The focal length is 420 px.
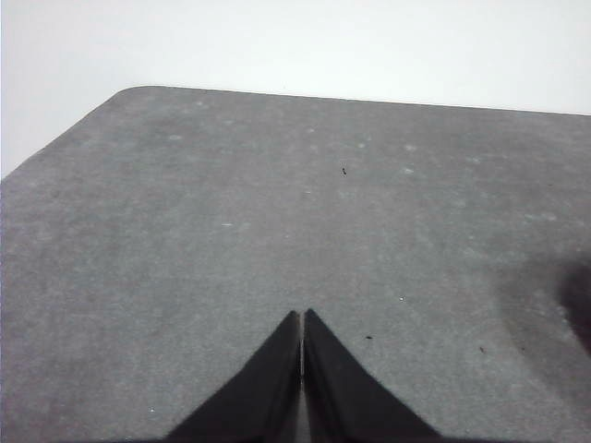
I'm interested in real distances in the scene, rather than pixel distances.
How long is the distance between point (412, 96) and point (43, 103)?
622mm

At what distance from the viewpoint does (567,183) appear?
494 millimetres

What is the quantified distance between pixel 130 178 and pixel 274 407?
401 mm

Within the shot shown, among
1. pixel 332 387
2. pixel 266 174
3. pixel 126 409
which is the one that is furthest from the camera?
pixel 266 174

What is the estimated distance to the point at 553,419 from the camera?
0.234 m

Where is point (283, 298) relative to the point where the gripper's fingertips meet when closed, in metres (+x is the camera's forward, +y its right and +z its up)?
(0.176, -0.015, -0.025)

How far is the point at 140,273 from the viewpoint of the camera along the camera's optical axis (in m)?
0.313

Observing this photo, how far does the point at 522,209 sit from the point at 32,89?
0.751 meters

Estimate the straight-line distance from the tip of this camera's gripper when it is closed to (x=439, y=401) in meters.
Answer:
0.156

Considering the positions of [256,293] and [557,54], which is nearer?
[256,293]

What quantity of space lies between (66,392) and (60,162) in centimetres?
30.1

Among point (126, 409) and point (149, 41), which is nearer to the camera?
point (126, 409)

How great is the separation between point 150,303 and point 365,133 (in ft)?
1.301

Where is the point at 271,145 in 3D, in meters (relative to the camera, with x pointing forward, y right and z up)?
(0.529, -0.038, 0.097)

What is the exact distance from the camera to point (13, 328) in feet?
0.862

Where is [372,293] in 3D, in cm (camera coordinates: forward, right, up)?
(31.0, 5.2, -5.3)

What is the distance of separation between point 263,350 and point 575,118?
2.607 feet

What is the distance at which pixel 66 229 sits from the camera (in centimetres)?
35.3

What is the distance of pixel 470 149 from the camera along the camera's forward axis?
557mm

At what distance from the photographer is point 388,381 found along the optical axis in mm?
247

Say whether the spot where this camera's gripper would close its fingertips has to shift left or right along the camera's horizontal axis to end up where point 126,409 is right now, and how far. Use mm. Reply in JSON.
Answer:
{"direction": "left", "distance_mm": 94}

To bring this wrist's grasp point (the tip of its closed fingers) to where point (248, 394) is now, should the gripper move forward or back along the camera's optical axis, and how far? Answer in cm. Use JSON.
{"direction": "back", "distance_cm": 4.4}

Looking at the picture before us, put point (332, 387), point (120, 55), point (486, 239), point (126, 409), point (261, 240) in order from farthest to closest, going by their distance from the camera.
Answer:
point (120, 55), point (486, 239), point (261, 240), point (126, 409), point (332, 387)

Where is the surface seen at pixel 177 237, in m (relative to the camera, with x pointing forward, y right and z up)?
(0.352, -0.105, -0.013)

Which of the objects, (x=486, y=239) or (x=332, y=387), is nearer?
(x=332, y=387)

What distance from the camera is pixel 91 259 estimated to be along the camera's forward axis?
322 millimetres

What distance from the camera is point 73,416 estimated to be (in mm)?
218
